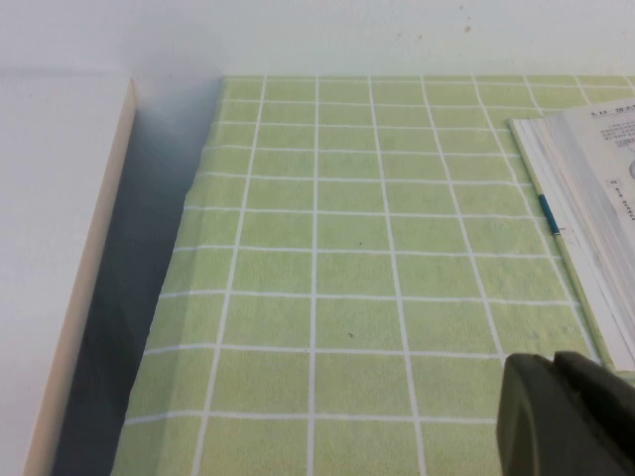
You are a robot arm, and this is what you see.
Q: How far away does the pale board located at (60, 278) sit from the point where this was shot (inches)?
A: 14.1 inches.
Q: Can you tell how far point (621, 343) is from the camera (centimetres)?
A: 31.4 centimetres.
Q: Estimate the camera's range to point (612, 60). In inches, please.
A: 23.3 inches.
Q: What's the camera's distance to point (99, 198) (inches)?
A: 16.9 inches.
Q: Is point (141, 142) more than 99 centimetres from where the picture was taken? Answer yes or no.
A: No.
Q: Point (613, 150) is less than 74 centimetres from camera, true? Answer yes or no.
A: Yes.
